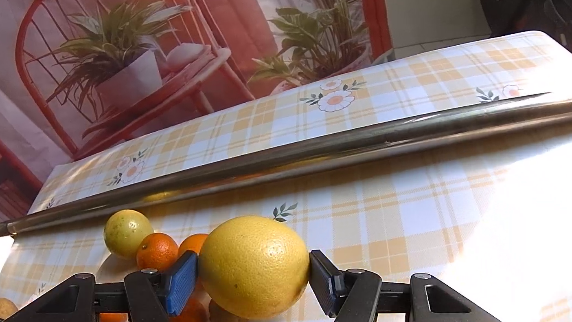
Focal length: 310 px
If the small orange seen at (157, 250) were moved to exactly where the big yellow fruit seen at (254, 261) is, would it look bigger in the photo?
[A] yes
[B] no
[A] yes

If a plate must go to the right of both the big yellow fruit seen at (254, 261) and the small orange seen at (157, 250) in the image, which one must it go beside, the big yellow fruit seen at (254, 261) or the small orange seen at (157, 250)?
[A] the small orange
[B] the big yellow fruit
[B] the big yellow fruit

Which way should the gripper drift, right or left, to bump into the small orange seen at (157, 250)?
[A] left
[B] right
[A] left

